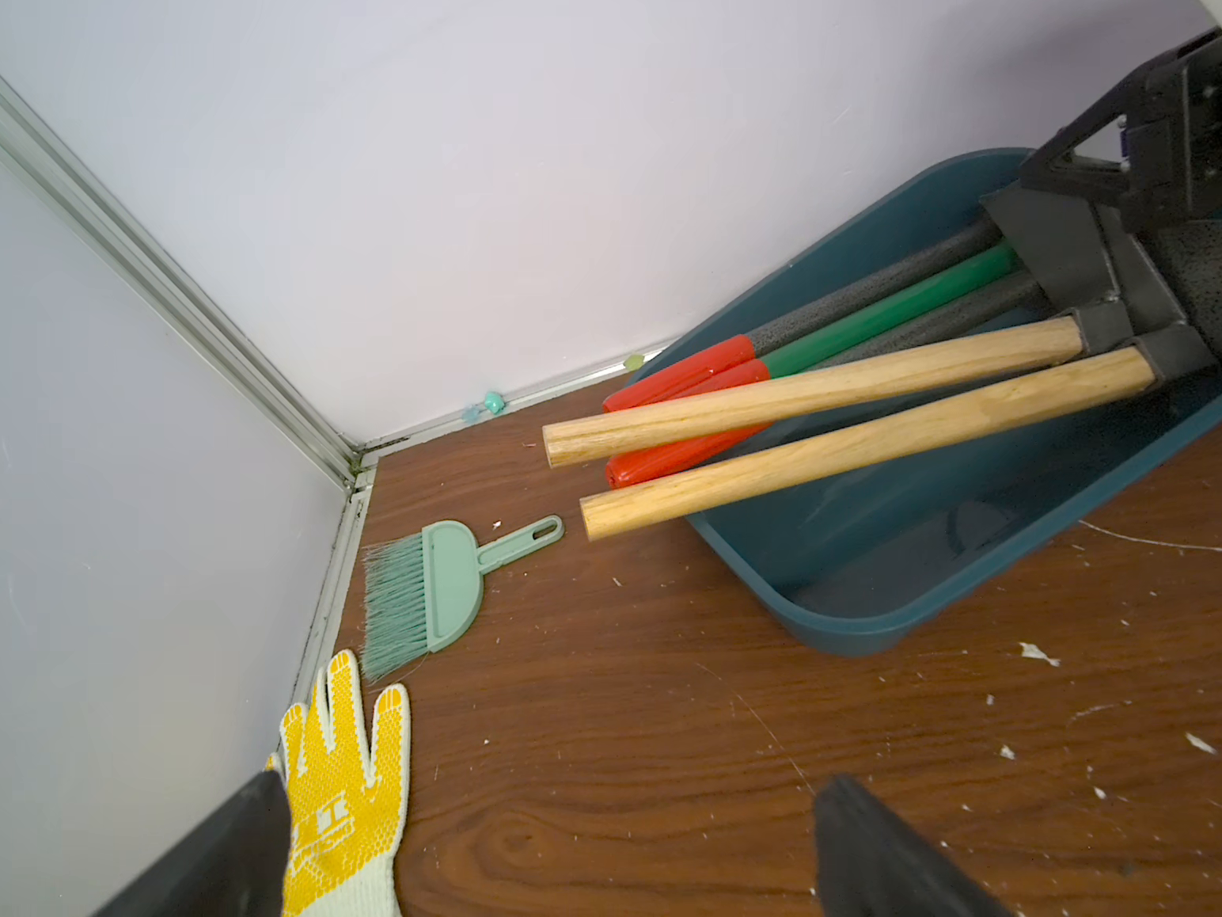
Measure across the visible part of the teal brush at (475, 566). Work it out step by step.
Actual size: about 18.7 cm
Opposite edges: (367, 617), (563, 525)
Size in the image = sqrt((563 - 367)^2 + (617 - 525)^2) = 217 px
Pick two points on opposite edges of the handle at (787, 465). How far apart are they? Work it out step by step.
Actual size: about 31.7 cm
Opposite edges: (584, 521), (1150, 366)
Size in the image = sqrt((1150 - 584)^2 + (521 - 366)^2) = 587 px
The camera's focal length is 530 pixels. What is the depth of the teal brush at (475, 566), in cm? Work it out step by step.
Depth = focal length * actual size / size in the image = 530 * 18.7 / 217 = 45.7 cm
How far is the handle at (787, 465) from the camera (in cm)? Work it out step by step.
Depth = focal length * actual size / size in the image = 530 * 31.7 / 587 = 28.6 cm
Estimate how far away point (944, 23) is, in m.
0.35
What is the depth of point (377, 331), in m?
0.53
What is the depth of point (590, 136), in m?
0.41
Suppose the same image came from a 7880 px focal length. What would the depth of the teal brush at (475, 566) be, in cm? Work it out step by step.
Depth = focal length * actual size / size in the image = 7880 * 18.7 / 217 = 679.1 cm
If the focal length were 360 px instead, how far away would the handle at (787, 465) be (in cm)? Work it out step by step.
Depth = focal length * actual size / size in the image = 360 * 31.7 / 587 = 19.4 cm
